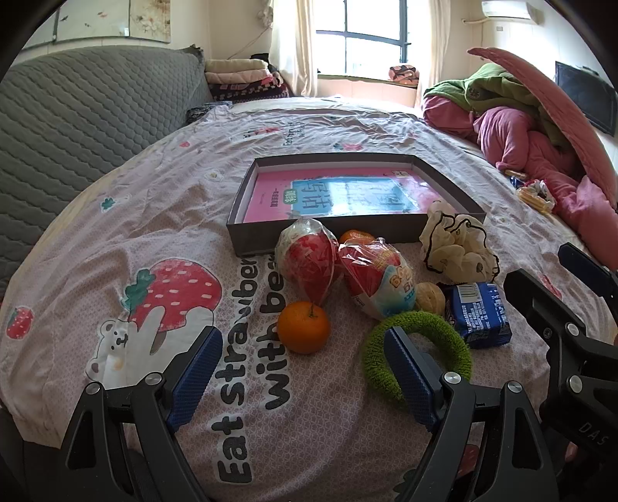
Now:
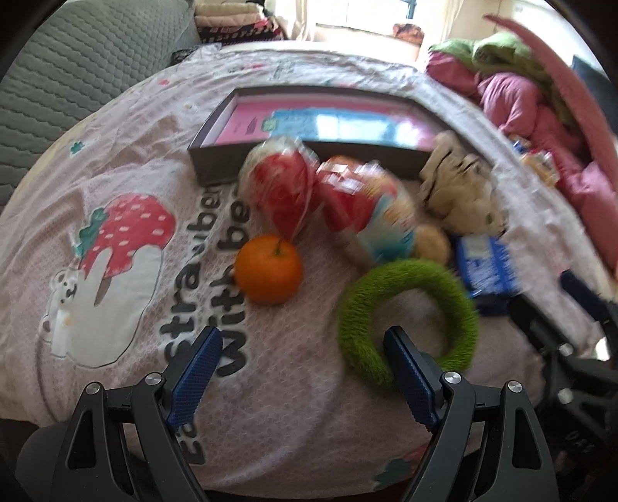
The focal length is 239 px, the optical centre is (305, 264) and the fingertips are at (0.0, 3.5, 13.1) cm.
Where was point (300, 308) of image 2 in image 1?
[329, 355]
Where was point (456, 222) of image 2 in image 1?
[451, 275]
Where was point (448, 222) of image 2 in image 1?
[445, 275]
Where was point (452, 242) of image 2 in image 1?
[447, 294]
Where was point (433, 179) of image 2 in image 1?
[429, 243]
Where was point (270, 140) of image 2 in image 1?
[298, 222]
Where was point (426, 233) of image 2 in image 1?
[425, 289]
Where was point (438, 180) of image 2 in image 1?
[433, 244]
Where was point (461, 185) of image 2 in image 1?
[454, 243]
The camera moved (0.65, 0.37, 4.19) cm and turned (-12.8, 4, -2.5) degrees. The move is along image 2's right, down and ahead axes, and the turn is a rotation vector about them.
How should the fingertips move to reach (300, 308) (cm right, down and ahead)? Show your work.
Same point in image 1: (329, 355)
Lens distortion: too large to triangulate
Estimated depth ≈ 13.0 cm
Right of the camera = (x - centre x) * depth / focal length = (300 - 305) * 13.0 / 239 = -0.3 cm
Down from the camera = (y - centre y) * depth / focal length = (308 - 264) * 13.0 / 239 = 2.4 cm
From the fingertips = (right, down, depth) - fingertips = (-0.3, 2.4, 13.0) - (0.0, 3.5, 13.1) = (-0.3, -1.1, -0.1) cm
Between the fingers? maybe
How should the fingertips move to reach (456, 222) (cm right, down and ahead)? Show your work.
Same point in image 1: (451, 275)
Lens distortion: noticeable, but triangulation still works here
Corrected for the turn = (451, 275) rotated by (12.8, -4, 2.5) degrees = (431, 228)
Parallax in x = 431 - 456 = -25 px
Pixels from centre = 431 - 305 = 126 px
Depth = (focal length * move right - pixels from centre * move ahead) / parallax = (239 * 0.65 - 126 * 4.19) / (-25) = (155.35 - 527.94) / (-25) = -372.59 / (-25) = 14.9 cm
Right of the camera ≈ 11.2 cm
Down from the camera ≈ -3.2 cm
From the fingertips = (right, down, depth) - fingertips = (11.2, -3.2, 14.9) - (0.0, 3.5, 13.1) = (11.2, -6.7, 1.8) cm
Between the fingers? no
